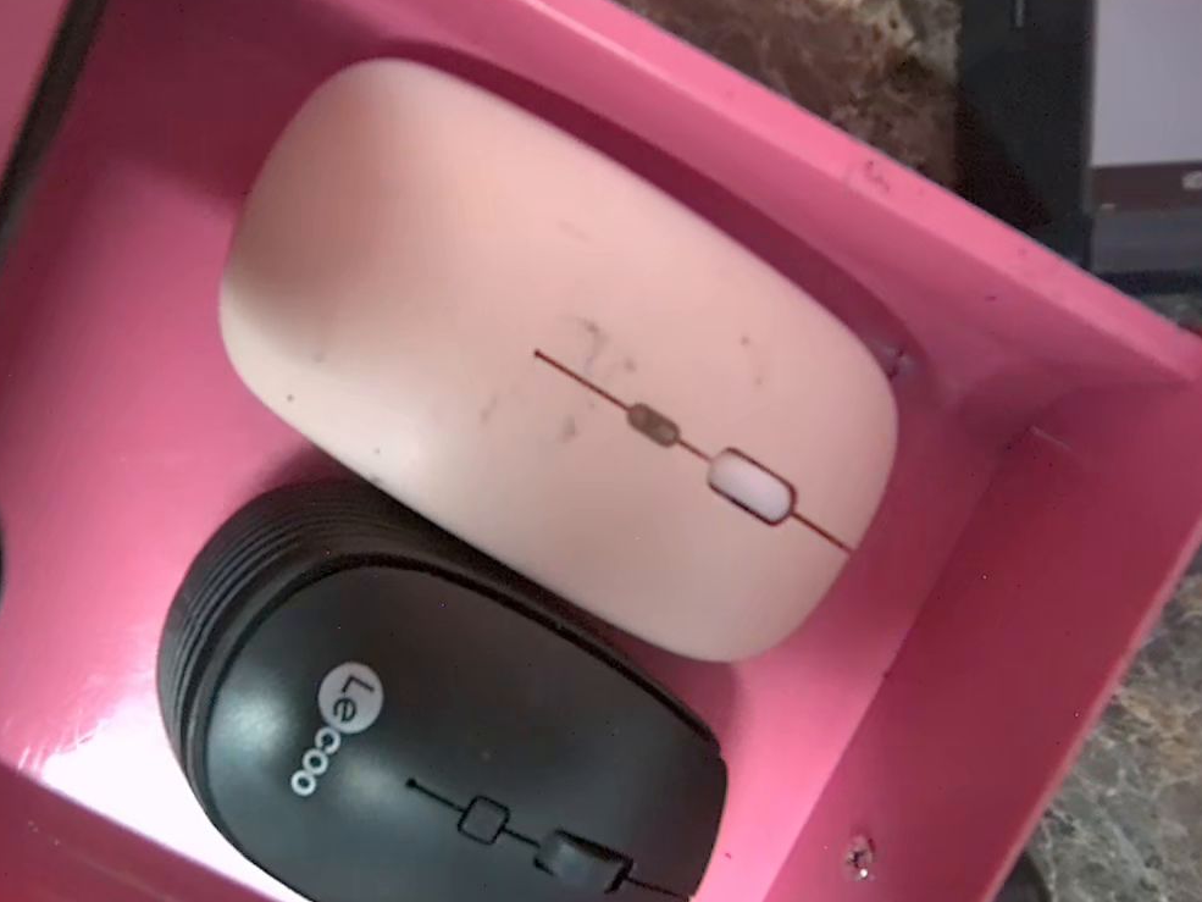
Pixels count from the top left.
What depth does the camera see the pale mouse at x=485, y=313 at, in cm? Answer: 12.2
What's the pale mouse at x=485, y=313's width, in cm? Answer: 5.6
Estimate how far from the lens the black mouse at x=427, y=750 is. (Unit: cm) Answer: 12.8
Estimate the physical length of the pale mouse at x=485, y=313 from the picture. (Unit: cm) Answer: 10.8
